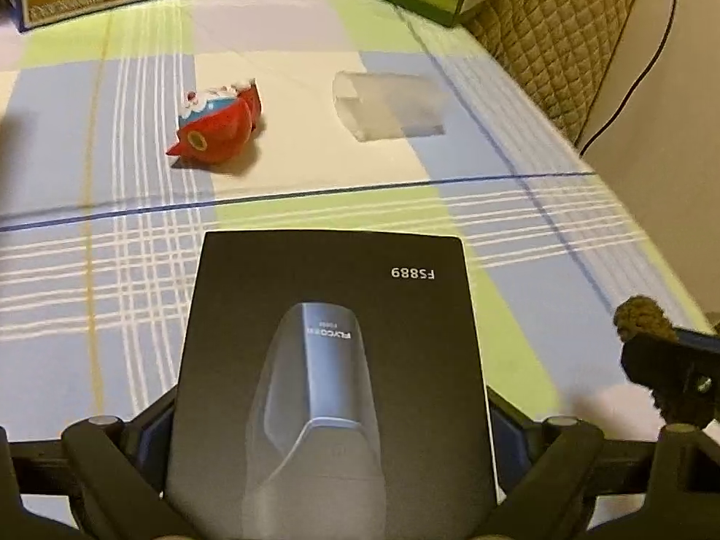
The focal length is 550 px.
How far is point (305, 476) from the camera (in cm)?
11.3
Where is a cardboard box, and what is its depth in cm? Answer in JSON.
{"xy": [330, 407], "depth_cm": 12.1}
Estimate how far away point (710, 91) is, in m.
0.704
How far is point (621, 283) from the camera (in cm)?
34.0
